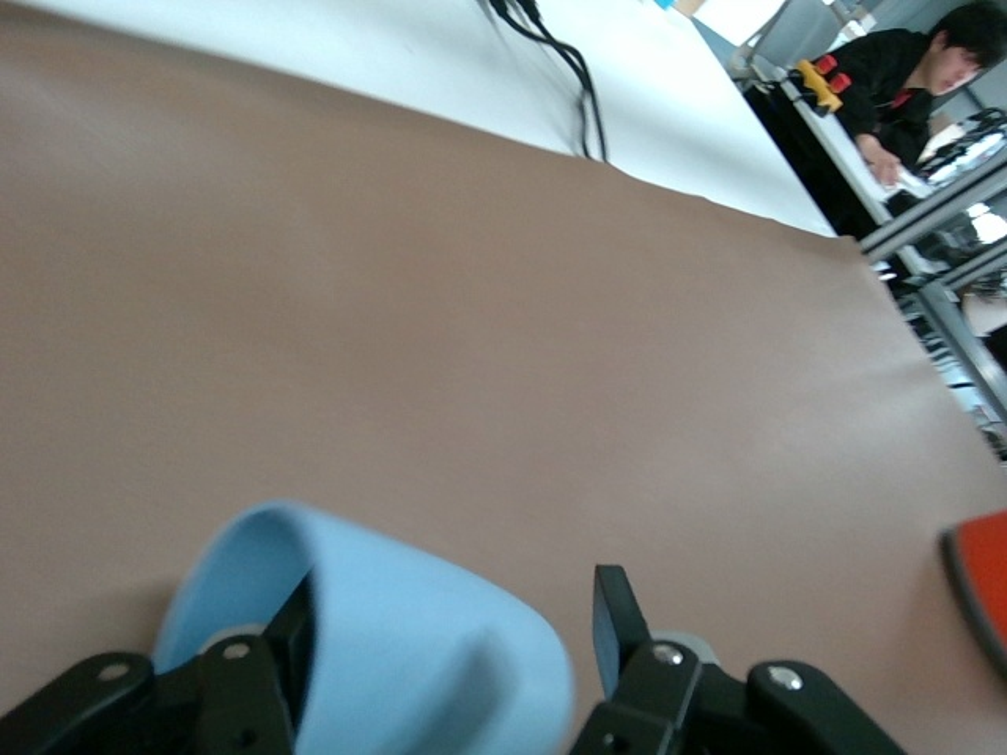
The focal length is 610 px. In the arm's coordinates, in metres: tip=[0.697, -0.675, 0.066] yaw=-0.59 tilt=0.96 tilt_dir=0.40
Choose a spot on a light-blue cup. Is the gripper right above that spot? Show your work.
Light-blue cup: pixel (435, 661)
Spot straight below the gripper: (465, 616)
Offset right in the image ≈ -0.009 m
Offset up in the image ≈ -0.013 m
Image right, in the arm's axes = (cos(yaw), sin(yaw)) = (cos(-0.59), sin(-0.59)) = (0.831, -0.556)
Image up, in the arm's axes = (-sin(yaw), cos(yaw)) = (0.556, 0.831)
Move = offset right × image right + offset up × image up = -0.009 × (0.831, -0.556) + (-0.013) × (0.556, 0.831) = (-0.015, -0.006) m
Goal = tip + move = (0.697, -0.675) + (-0.015, -0.006) = (0.682, -0.681) m
Distance to move = √((-0.015)² + (-0.006)²) = 0.016 m
Lined up (within 0.02 m)? 0.016 < 0.02, so yes
